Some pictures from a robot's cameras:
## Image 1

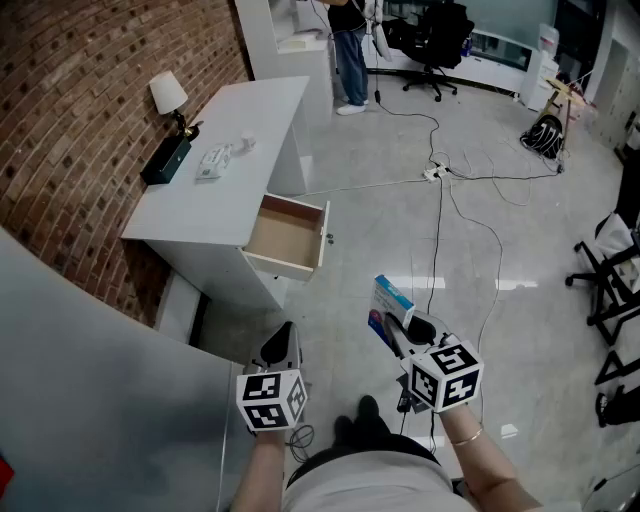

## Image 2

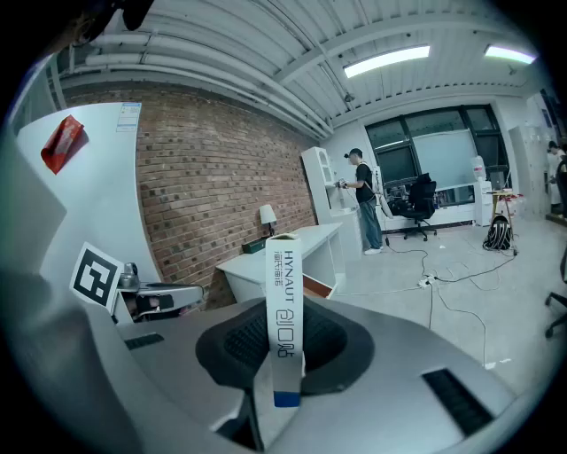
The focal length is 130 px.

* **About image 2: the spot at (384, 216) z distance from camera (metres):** 2.74
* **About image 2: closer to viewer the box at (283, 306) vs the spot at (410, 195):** box at (283, 306)
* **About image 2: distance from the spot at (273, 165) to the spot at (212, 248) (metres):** 1.31
